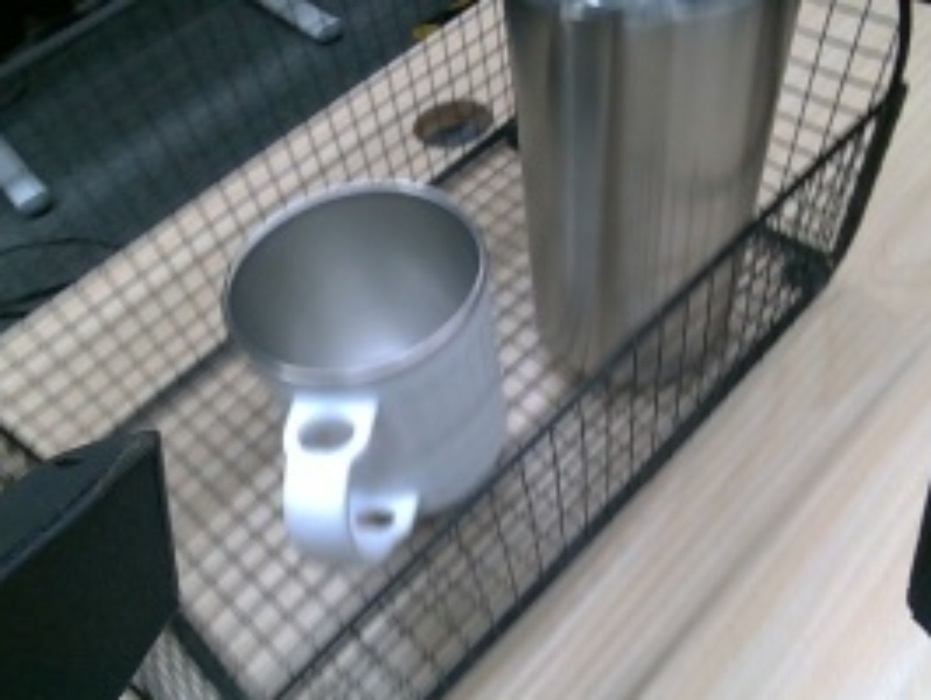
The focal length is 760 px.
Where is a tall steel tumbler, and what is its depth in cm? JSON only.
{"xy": [645, 75], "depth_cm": 21.7}
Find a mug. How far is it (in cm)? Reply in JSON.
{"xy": [355, 306], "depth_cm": 28.5}
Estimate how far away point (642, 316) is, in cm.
29.2
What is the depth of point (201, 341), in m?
0.393
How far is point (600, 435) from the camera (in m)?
0.328
